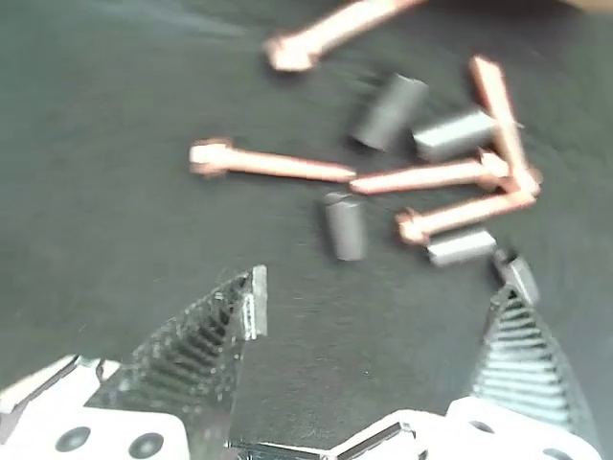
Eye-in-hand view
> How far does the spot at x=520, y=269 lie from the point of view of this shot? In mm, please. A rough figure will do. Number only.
240
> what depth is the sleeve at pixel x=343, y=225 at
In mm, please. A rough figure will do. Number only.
222
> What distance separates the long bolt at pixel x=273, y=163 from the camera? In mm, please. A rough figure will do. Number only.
202
